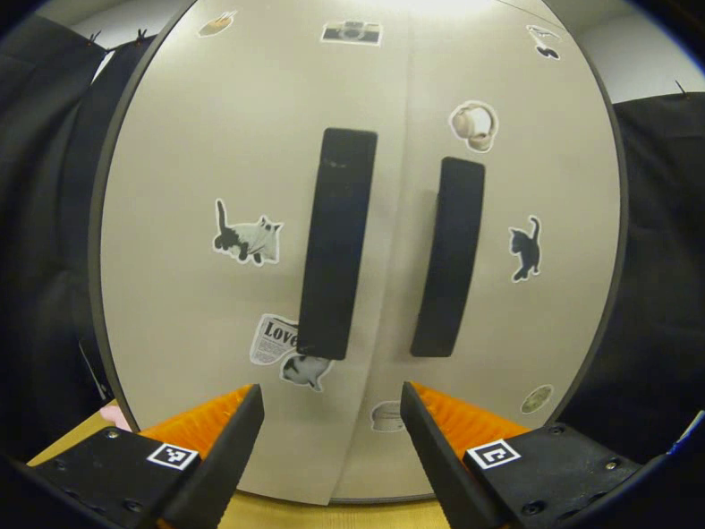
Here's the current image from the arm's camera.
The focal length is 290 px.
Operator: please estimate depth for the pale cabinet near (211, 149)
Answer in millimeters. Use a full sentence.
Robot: The pale cabinet near (211, 149) lies at roughly 165mm from the camera.
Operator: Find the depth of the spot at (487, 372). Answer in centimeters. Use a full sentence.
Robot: Relative to the camera, the spot at (487, 372) sits at a depth of 21.3cm.
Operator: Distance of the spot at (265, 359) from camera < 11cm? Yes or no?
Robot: no
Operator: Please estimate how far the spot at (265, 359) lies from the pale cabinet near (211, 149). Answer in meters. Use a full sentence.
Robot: The estimated distance from the pale cabinet near (211, 149) to the spot at (265, 359) is 0.176m.
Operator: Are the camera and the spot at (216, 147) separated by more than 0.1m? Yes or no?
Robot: yes
